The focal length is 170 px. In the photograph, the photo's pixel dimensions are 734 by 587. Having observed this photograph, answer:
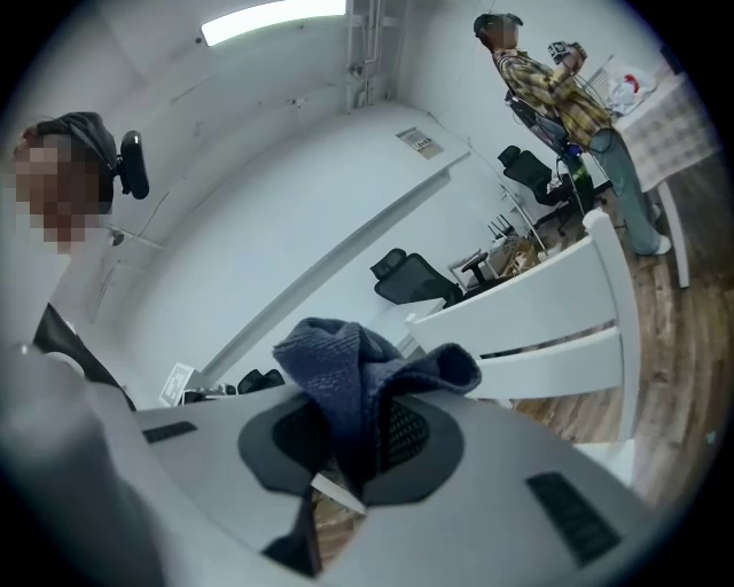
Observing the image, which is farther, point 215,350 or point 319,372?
point 215,350

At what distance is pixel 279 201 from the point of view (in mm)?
1530

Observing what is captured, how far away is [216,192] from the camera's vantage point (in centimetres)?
147.6

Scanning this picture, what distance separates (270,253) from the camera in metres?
1.466

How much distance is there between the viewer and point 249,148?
1410 mm

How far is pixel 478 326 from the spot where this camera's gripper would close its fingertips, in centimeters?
21.4

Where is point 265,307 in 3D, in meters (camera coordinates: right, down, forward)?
(-0.831, 0.126, 1.414)

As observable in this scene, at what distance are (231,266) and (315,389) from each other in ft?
6.003

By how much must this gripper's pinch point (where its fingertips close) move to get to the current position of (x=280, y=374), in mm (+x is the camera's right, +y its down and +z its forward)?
(-719, 681, 1311)

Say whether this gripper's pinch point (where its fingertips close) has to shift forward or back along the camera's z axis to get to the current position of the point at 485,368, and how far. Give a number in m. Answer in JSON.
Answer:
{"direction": "forward", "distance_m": 0.138}

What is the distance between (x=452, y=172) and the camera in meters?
1.807

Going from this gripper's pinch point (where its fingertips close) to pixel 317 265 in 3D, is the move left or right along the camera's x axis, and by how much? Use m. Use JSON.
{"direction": "left", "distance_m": 0.385}

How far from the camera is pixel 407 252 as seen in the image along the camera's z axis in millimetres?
1696

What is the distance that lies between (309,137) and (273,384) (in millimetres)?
2742

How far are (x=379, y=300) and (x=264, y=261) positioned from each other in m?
1.117

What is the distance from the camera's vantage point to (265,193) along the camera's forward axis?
152.8 centimetres

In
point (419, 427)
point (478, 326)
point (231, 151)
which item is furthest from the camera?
point (231, 151)

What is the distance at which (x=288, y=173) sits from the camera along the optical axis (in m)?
1.574

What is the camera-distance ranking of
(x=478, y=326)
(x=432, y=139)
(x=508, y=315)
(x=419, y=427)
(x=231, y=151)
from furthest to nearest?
(x=432, y=139) → (x=231, y=151) → (x=478, y=326) → (x=508, y=315) → (x=419, y=427)

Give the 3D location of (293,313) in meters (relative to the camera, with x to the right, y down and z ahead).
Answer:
(-0.633, 0.189, 1.569)

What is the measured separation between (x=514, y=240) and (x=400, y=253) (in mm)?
1336

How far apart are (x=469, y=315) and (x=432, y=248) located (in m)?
1.679

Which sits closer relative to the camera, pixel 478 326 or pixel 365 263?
pixel 478 326

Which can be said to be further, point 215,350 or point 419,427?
point 215,350

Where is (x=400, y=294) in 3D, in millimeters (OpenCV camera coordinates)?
(312, 6, 1336)

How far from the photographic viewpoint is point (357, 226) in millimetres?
1545

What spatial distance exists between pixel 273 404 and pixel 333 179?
197.7cm
